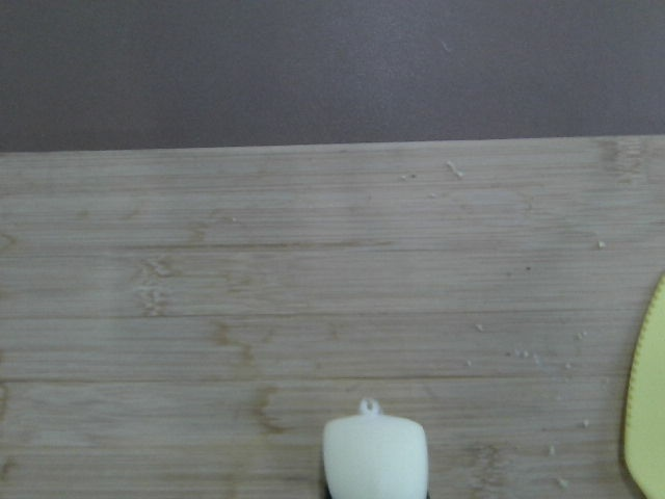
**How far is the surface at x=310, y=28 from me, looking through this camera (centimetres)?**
20.7 centimetres

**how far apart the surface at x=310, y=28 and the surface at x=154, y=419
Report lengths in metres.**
0.168 metres

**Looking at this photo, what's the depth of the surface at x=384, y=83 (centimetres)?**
20.2 centimetres

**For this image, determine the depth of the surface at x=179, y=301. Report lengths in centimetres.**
17.7 centimetres

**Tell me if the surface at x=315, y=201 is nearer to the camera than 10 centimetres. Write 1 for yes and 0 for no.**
0

